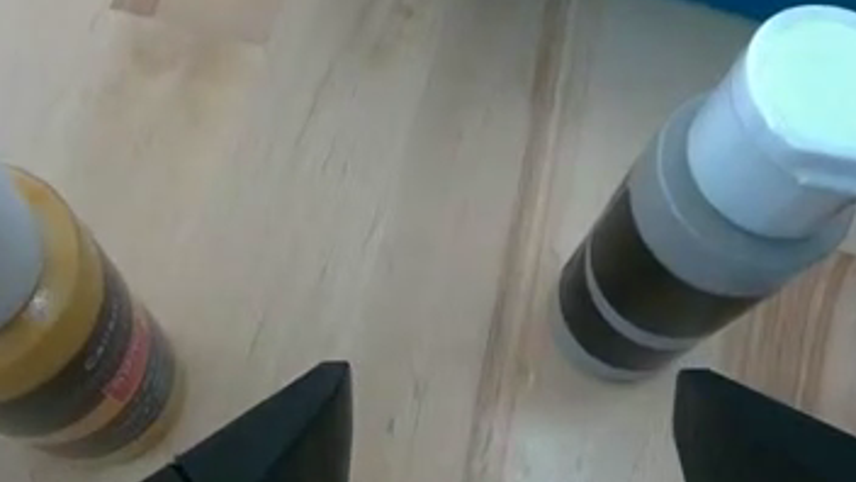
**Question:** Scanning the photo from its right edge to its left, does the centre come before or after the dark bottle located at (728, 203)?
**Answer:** After

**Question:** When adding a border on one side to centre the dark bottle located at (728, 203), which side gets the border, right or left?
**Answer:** Right

